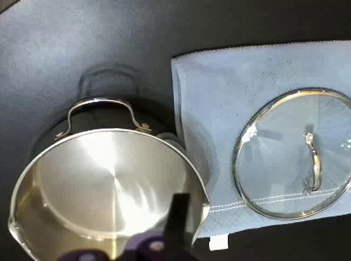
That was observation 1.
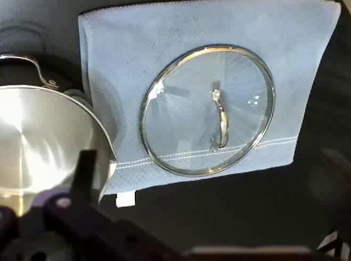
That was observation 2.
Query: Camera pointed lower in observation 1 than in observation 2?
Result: no
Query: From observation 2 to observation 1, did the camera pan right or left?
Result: left
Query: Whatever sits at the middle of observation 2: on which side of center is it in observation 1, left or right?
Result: right
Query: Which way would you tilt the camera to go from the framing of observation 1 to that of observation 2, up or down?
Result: down
